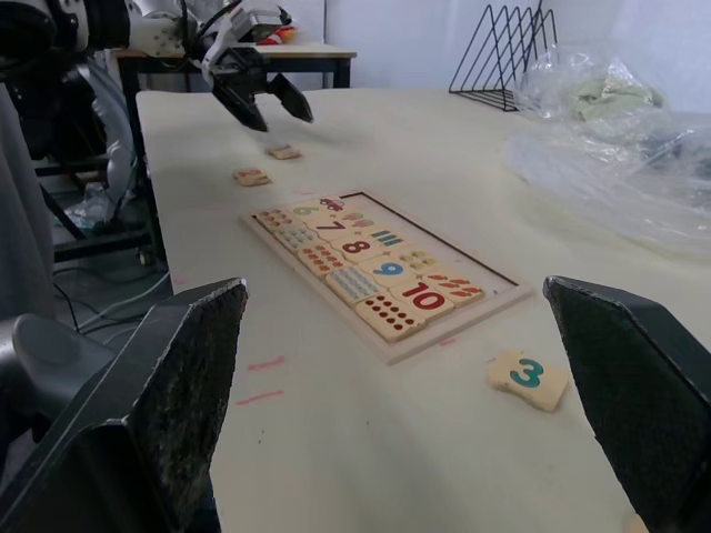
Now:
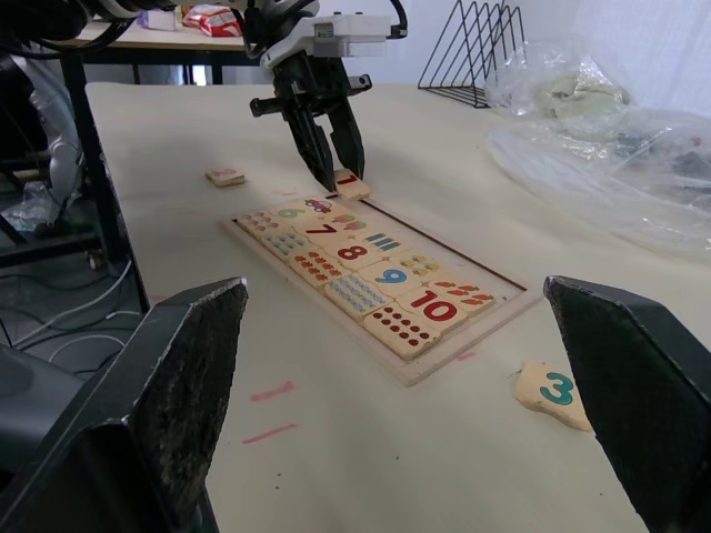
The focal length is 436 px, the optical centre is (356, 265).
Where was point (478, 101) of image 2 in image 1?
[507, 104]
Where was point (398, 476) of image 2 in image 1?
[365, 437]
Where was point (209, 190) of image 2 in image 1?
[235, 189]
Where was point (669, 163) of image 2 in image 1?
[693, 166]
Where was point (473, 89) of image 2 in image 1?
[503, 92]
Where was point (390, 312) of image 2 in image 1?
[381, 300]
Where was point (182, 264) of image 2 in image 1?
[204, 254]
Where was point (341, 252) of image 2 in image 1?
[346, 246]
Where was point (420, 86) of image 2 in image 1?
[451, 90]
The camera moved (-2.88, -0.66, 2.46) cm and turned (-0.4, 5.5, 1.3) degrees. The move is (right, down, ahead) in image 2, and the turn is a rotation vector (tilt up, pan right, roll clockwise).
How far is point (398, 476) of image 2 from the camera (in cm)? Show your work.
Match in image 1: (365, 437)
Lens distortion: small
Without the rotation = (365, 437) rotated by (0.4, -5.5, -1.3) degrees = (327, 434)
Parallax in x = 327 - 398 = -71 px
Pixels from centre = 327 - 356 = -29 px
Depth = (focal length * move right - pixels from centre * move ahead) / parallax = (436 * (-2.88) - (-29) * 2.46) / (-71) = (-1255.68 - (-71.34)) / (-71) = -1184.34 / (-71) = 16.7 cm
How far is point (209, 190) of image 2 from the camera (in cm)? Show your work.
Match in image 1: (235, 189)
Lens distortion: small
Without the rotation = (235, 189) rotated by (0.4, -5.5, -1.3) degrees = (187, 187)
Parallax in x = 187 - 209 = -22 px
Pixels from centre = 187 - 356 = -169 px
Depth = (focal length * move right - pixels from centre * move ahead) / parallax = (436 * (-2.88) - (-169) * 2.46) / (-22) = (-1255.68 - (-415.74)) / (-22) = -839.94 / (-22) = 38.2 cm
